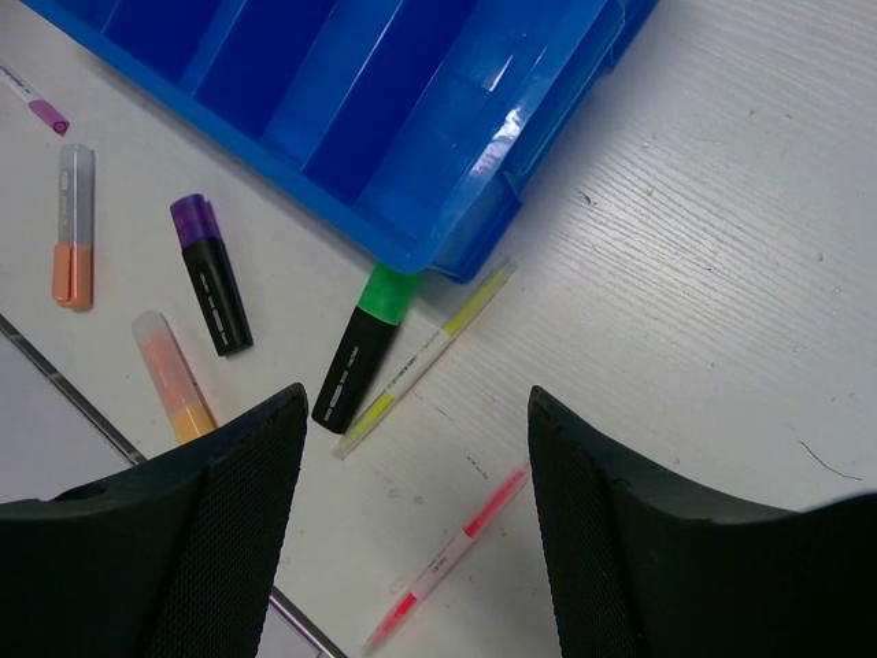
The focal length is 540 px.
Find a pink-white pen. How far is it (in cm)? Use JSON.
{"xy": [34, 102], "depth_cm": 40.8}
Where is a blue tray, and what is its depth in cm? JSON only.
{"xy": [406, 117], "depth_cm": 30.2}
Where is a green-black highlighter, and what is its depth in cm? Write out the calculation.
Location: (388, 295)
Edges: (342, 336), (384, 357)
Span in pixels = √((384 − 342)² + (357 − 336)²) = 47 px
Actual span ≈ 2.6 cm
Distance from the camera = focal length × actual span / span in pixels = 540 × 2.6 / 47 = 29.9 cm
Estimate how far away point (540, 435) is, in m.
0.13
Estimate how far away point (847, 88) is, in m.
0.24
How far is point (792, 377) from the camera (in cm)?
24.6
